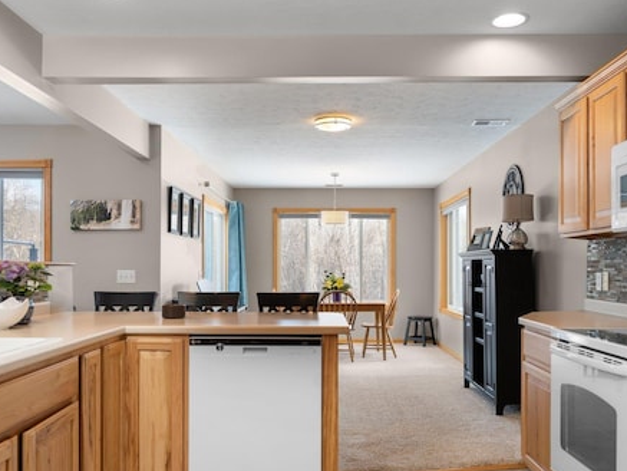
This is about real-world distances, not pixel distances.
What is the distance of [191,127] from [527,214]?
2.91m

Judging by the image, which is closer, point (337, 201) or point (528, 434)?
point (528, 434)

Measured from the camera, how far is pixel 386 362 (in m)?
6.72

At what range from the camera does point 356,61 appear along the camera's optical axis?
118 inches

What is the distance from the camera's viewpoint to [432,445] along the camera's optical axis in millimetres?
3584

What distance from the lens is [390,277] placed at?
28.7 feet

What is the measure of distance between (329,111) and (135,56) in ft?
5.89

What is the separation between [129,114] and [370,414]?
9.78ft

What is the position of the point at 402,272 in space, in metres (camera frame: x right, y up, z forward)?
(1.39, -0.57, 8.73)

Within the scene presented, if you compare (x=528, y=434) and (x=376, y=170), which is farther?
(x=376, y=170)

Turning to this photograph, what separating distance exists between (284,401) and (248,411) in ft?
0.55

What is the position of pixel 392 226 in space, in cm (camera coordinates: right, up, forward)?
(124, 14, 874)

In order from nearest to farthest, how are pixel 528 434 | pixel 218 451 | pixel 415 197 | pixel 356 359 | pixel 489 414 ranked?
pixel 218 451 → pixel 528 434 → pixel 489 414 → pixel 356 359 → pixel 415 197

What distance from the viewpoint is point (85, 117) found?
3.61 m

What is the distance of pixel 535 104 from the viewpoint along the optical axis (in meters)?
4.29

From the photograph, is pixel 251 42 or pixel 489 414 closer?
pixel 251 42

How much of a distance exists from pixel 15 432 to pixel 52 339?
0.46 m

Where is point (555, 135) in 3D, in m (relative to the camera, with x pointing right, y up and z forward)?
(1.82, 0.75, 4.19)

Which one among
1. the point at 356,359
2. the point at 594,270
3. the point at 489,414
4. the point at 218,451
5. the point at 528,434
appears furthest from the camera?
the point at 356,359

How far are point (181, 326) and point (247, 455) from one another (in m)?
0.65

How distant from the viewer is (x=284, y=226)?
8904 mm

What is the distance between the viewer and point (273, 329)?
8.18ft

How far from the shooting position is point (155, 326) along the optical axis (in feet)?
8.48
